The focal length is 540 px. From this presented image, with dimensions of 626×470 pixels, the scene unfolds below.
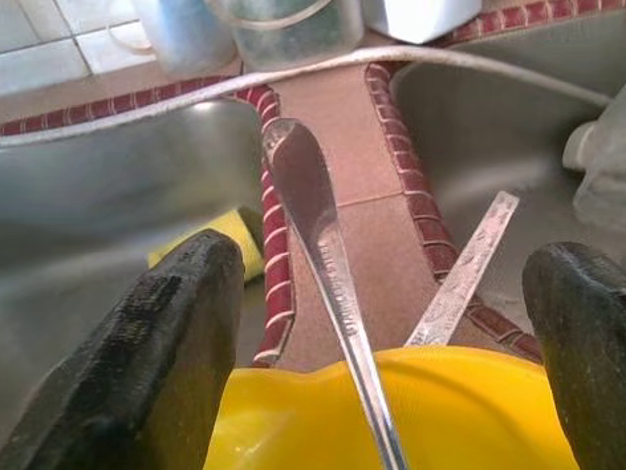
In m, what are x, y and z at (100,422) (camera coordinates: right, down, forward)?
(-0.022, 0.020, 0.057)

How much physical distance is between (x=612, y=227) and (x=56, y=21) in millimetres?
478

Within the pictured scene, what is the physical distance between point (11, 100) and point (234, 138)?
8.70 inches

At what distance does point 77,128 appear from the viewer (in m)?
0.422

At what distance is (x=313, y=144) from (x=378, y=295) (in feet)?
0.283

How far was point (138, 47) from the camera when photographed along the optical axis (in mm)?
477

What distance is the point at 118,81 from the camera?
0.465 meters

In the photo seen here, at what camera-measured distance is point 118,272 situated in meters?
0.505

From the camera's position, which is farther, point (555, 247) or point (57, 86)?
point (57, 86)

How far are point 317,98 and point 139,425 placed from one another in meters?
0.328

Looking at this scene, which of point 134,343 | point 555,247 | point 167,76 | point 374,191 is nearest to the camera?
point 134,343

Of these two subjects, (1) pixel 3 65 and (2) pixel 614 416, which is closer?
(2) pixel 614 416

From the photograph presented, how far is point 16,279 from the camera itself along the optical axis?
513 millimetres

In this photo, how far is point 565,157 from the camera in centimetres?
44.1

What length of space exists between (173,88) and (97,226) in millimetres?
150

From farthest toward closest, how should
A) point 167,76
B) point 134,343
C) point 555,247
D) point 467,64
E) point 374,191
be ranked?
point 167,76, point 467,64, point 374,191, point 555,247, point 134,343

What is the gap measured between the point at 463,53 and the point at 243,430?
351 millimetres

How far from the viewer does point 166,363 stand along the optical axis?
66 mm

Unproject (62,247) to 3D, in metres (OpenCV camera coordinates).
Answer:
(-0.231, 0.012, 0.503)

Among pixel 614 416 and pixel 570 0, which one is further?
pixel 570 0

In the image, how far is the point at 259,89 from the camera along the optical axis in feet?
1.305

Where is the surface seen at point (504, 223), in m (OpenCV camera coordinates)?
(0.067, -0.004, 0.182)

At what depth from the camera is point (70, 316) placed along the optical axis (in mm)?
488
